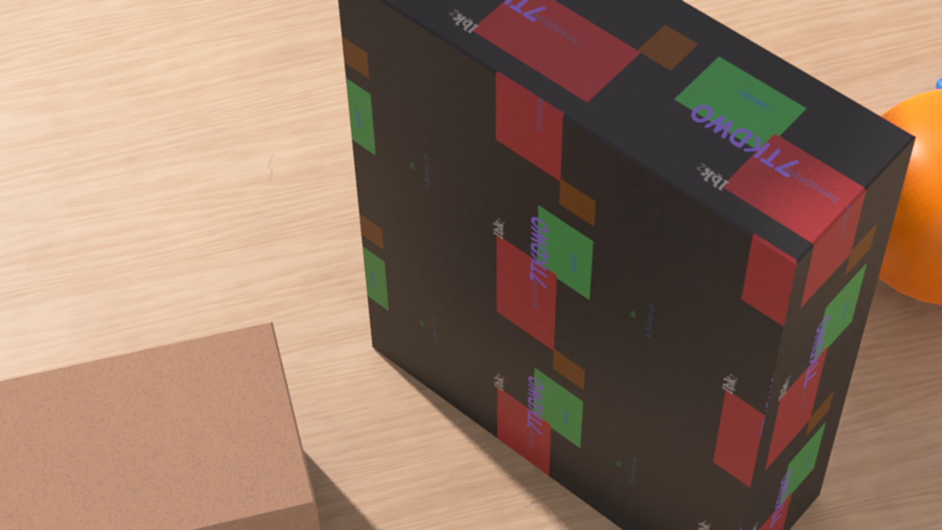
Question: Camera-wise, the point at <611, 52> or the point at <348, 189>, which is closer?
Answer: The point at <611, 52>.

Question: Which is the more distant of the point at <319, 478> and the point at <250, 522>?
Answer: The point at <319, 478>.

Question: Give me the direct distance from the point at <250, 522> to the point at <319, 478>. [cm] A rough figure will do.
Answer: About 10 cm.

Question: Give the depth of the point at <288, 395> relative to the camera. [cm] A rough figure will do.
Answer: About 64 cm.

Question: Distance from camera: which is greater, the point at <391, 253> or the point at <598, 260>?
Answer: The point at <391, 253>.

Question: Tell me the distance between the point at <391, 253> and the point at <348, 189>. [cm] A rough figure will do.
Answer: About 12 cm.

Question: What is the Euclidean distance between the point at <598, 260> and the point at <611, 52>? [cm] A rough figure will do.
Answer: About 6 cm.

